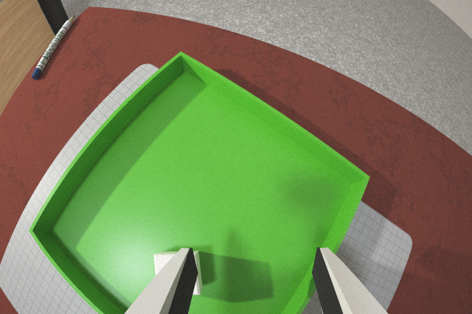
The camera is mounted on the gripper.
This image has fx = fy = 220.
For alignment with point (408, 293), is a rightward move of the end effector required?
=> yes
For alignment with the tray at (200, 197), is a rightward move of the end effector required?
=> no
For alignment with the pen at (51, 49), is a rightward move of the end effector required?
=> no
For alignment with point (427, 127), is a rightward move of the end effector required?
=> yes
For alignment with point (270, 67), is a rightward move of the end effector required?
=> yes
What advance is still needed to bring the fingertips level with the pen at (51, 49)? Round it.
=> 5 in ahead.
